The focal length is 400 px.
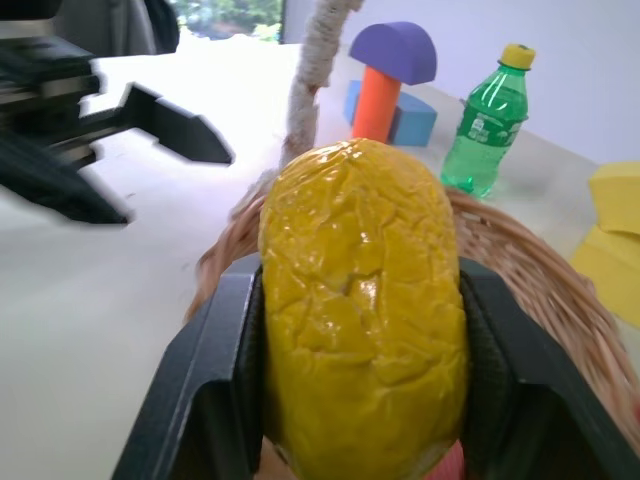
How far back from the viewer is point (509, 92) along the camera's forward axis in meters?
0.380

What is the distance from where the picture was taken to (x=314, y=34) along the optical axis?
6.61 inches

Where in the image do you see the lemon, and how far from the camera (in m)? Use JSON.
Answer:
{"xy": [359, 309], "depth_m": 0.065}

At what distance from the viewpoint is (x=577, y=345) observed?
0.629ft

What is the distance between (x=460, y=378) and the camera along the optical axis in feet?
0.213

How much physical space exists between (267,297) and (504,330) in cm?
4.0

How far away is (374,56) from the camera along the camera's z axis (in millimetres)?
434

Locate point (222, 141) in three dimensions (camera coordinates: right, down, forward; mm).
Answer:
(-50, -53, 213)

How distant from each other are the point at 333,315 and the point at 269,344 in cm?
1.3

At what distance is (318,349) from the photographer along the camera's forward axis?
0.063 m

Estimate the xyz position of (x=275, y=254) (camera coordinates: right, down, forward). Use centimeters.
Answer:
(-0.8, 0.3, 7.5)

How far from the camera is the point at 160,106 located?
217 mm

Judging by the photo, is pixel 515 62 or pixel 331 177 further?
pixel 515 62

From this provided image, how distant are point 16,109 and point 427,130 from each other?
45.2cm

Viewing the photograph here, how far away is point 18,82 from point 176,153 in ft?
0.257

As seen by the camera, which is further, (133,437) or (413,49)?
(413,49)

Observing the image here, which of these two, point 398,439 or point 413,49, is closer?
point 398,439

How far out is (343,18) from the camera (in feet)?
0.530
